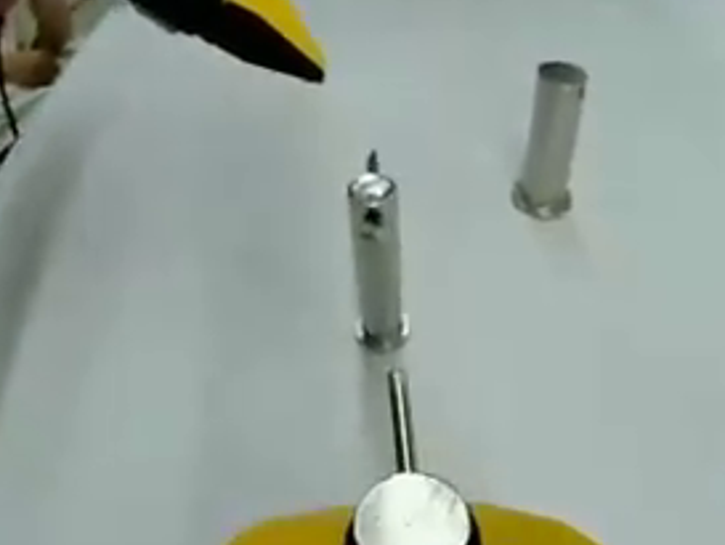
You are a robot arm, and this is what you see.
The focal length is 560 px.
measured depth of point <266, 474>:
0.160 meters
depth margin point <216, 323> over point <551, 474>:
0.050 meters
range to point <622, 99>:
0.300 meters
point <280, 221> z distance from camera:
0.239 meters
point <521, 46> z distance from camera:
0.354 meters
